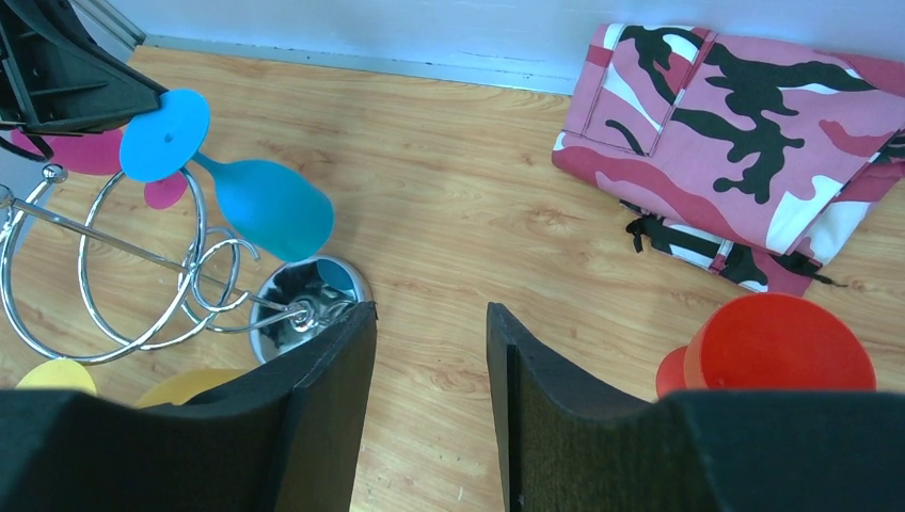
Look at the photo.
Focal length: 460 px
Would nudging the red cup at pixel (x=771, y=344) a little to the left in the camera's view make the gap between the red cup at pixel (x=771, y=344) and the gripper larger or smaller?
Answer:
smaller
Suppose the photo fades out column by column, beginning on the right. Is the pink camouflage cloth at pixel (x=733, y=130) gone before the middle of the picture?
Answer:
yes
